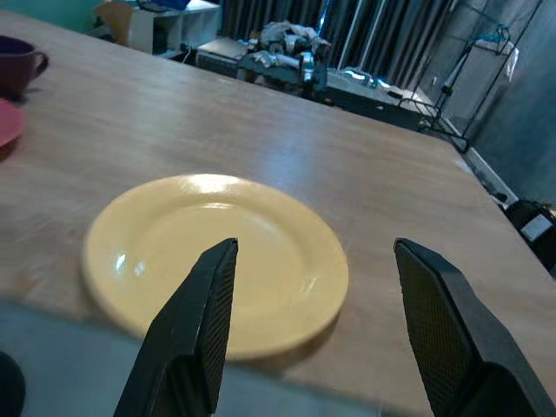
Input: Quick one: depth of the yellow plate at (271,269)? Measure in millimetres. Answer in a sentence.
Output: The camera sees the yellow plate at (271,269) at a depth of 277 mm.
Input: Distance of point (218,151) from the lens? Measure in millimetres. Answer in a sentence.
Output: From where the picture was taken, point (218,151) is about 446 mm away.
Input: Tell me the distance from the camera to point (59,108). Measure in millimetres. Answer in a sentence.
Output: Seen from the camera, point (59,108) lies at a depth of 437 mm.
Input: Checking: how far is point (187,313) from my camera right now? Measure in millimetres. Tell me briefly.
Output: The z-distance from the camera to point (187,313) is 73 mm.
Input: Tell me how far into the scene point (73,143) sits, measured from the camera. Measure in millimetres. Tell me briefly.
Output: Judging by eye, point (73,143) is 379 mm from the camera.
Input: Which one is closer up, point (109,292) or point (244,201)? Answer in a sentence.
Output: In the depth comparison of point (109,292) and point (244,201), the closer one is point (109,292).
Input: I need to know: is point (212,136) over 200 mm from the camera? Return a boolean.
Output: true
